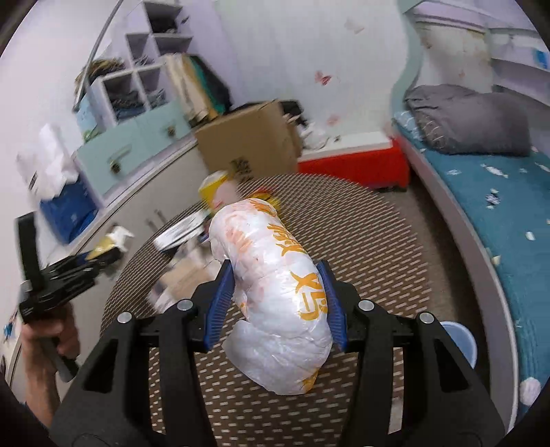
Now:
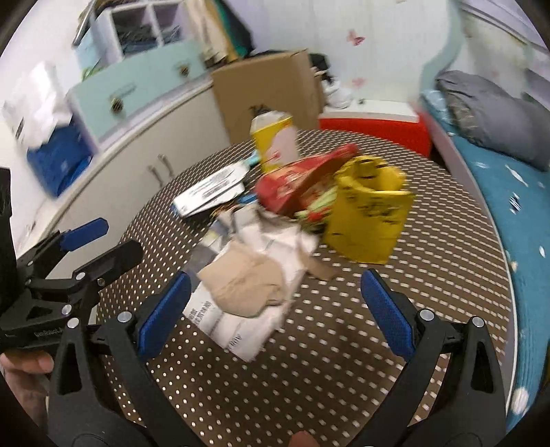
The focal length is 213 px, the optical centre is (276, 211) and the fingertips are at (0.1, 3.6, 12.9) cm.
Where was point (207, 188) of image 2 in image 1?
[176, 231]
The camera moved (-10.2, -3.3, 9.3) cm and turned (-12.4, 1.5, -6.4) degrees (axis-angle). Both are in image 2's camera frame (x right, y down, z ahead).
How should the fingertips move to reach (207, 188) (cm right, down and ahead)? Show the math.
Same point in image 1: (176, 231)
Lens distortion: too large to triangulate
Depth ≈ 25.5 cm
Right of the camera ≈ -8.6 cm
Down from the camera ≈ -2.9 cm
From the fingertips = (right, down, depth) − fingertips = (-8.6, -2.9, 25.5) − (0.1, 3.6, 12.9) = (-8.7, -6.5, 12.6) cm
Is that point where the fingertips would close? no
